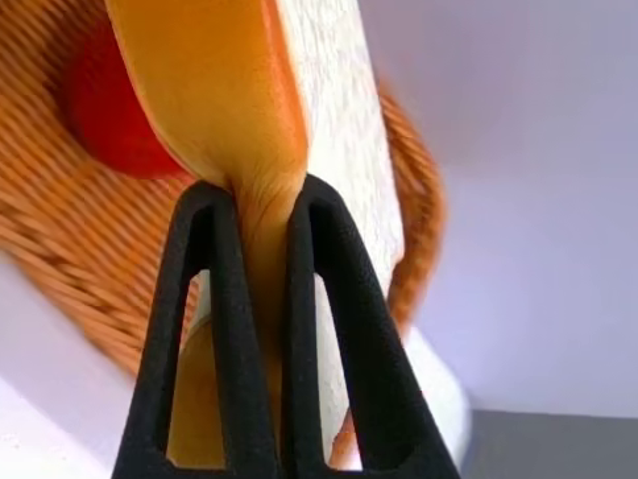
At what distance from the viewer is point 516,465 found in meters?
0.78

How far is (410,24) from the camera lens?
0.40 metres

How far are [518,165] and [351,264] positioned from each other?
1.144 feet

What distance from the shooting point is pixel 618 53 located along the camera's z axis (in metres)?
0.38

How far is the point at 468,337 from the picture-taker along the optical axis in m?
0.57

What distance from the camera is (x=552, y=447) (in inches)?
29.77

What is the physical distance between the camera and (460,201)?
1.558 feet

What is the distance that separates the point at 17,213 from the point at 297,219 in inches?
6.81

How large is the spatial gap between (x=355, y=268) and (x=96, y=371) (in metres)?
0.30

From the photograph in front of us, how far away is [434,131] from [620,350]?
0.580 feet

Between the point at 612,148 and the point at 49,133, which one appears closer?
the point at 49,133

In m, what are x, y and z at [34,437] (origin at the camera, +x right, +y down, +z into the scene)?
(-0.122, 0.085, 0.353)

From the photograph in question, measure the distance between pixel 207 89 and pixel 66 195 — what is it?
10.67 inches

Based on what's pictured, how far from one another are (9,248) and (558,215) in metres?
0.29

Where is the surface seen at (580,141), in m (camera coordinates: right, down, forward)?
(0.118, -0.045, 0.419)

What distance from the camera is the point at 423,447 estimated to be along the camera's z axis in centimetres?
8.4

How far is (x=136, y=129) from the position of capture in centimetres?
32.9

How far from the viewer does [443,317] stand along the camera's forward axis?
560 millimetres

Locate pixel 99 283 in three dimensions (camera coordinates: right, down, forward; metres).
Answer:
(-0.074, 0.015, 0.280)
